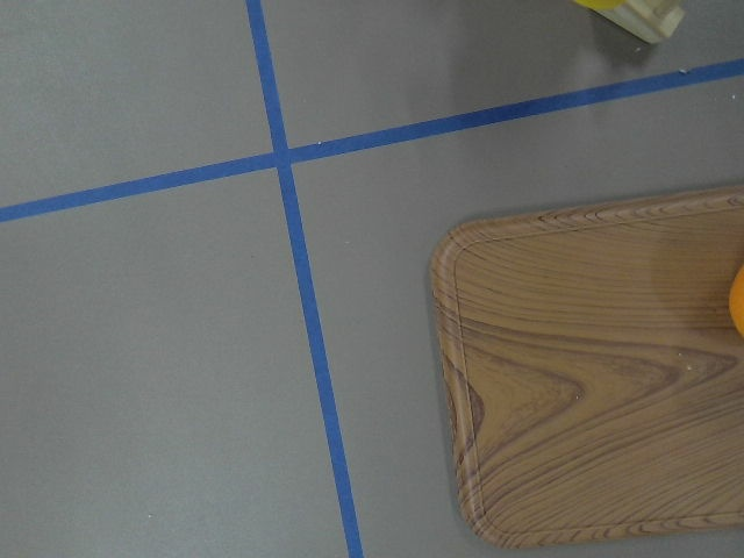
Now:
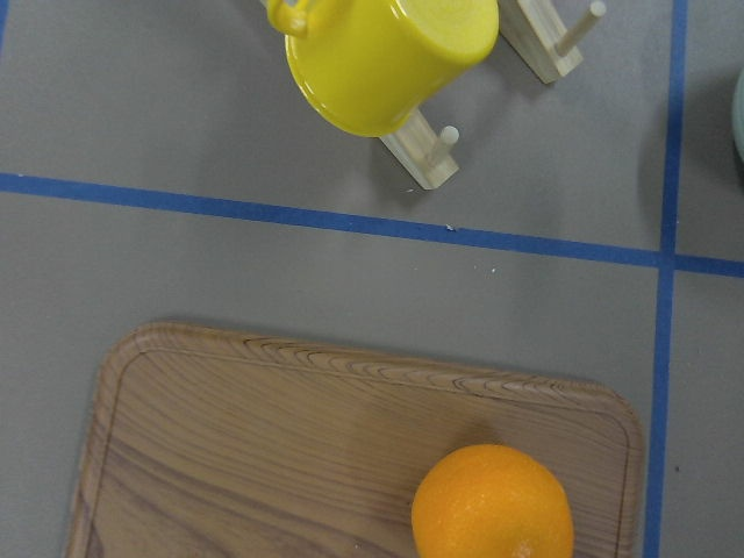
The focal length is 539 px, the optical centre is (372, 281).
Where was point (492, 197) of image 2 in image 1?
[714, 30]
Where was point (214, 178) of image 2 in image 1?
[468, 95]
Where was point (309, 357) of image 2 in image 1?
[597, 215]
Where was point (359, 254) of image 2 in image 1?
[608, 119]
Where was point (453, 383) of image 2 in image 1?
[729, 202]
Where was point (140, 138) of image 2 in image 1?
[399, 83]
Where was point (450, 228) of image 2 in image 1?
[684, 71]
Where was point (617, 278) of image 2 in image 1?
out of view
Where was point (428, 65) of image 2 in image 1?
out of view
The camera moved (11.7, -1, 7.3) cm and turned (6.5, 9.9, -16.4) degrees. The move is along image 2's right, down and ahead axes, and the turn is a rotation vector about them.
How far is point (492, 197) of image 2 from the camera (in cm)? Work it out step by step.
Match in image 1: (714, 30)
Lens distortion: small
With the camera's turn undone = (714, 30) rotated by (-6.5, -9.9, 16.4) degrees = (628, 199)
Shift in x = 628 - 492 = 136 px
Pixels from centre = 628 - 372 = 256 px
Depth = (focal length * move right - pixels from centre * move ahead) / shift = (539 * 11.7 - 256 * 7.3) / 136 = (6306.3 - 1868.8) / 136 = 4437.5 / 136 = 32.6 cm
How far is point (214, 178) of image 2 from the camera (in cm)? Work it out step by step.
Match in image 1: (468, 95)
Lens distortion: small
With the camera's turn undone = (468, 95) rotated by (-6.5, -9.9, 16.4) degrees = (411, 183)
Shift in x = 411 - 214 = 197 px
Pixels from centre = 411 - 372 = 39 px
Depth = (focal length * move right - pixels from centre * move ahead) / shift = (539 * 11.7 - 39 * 7.3) / 197 = (6306.3 - 284.7) / 197 = 6021.6 / 197 = 30.6 cm
